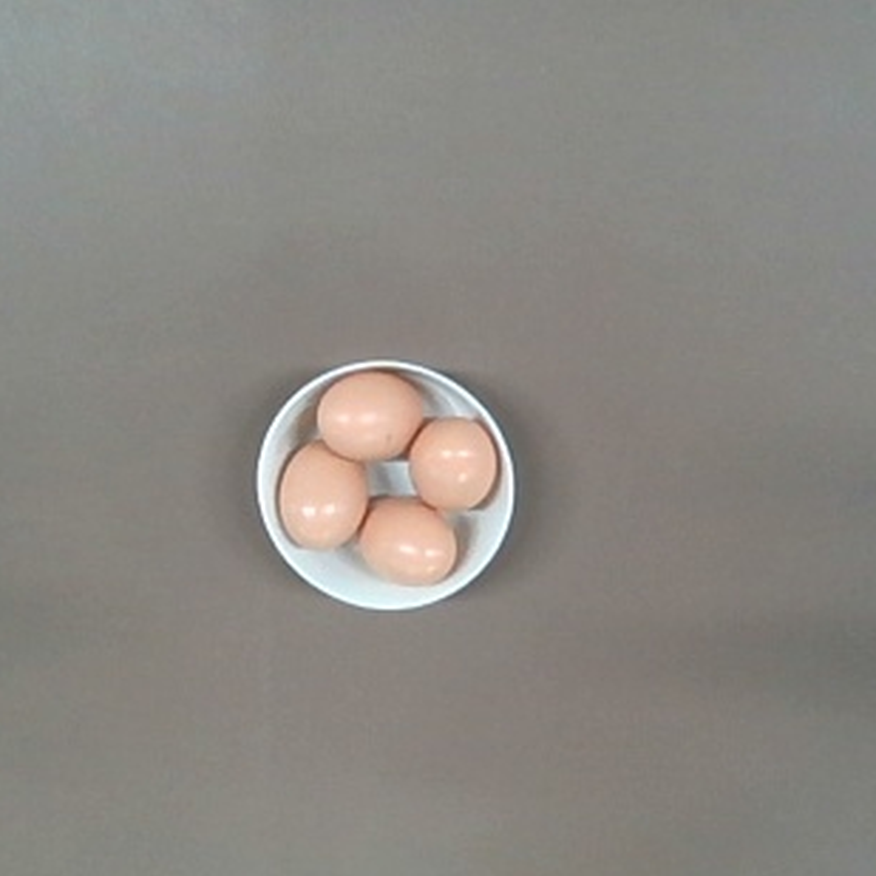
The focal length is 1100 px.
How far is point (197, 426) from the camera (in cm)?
55.5
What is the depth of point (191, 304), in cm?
53.6
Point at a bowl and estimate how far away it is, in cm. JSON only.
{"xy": [338, 571], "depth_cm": 53.5}
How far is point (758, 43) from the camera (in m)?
0.485
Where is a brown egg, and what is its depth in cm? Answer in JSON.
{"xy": [324, 486], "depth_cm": 51.3}
